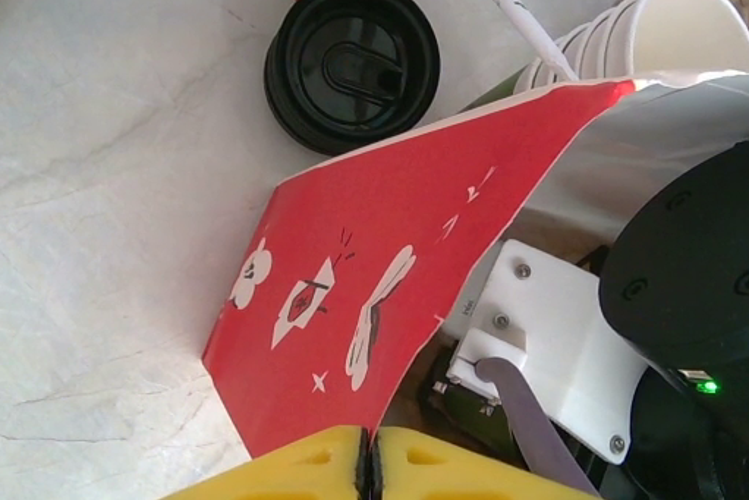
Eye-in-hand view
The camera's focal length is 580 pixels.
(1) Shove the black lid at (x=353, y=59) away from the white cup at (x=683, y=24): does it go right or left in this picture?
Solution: Left
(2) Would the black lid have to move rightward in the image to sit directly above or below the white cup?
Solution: Yes
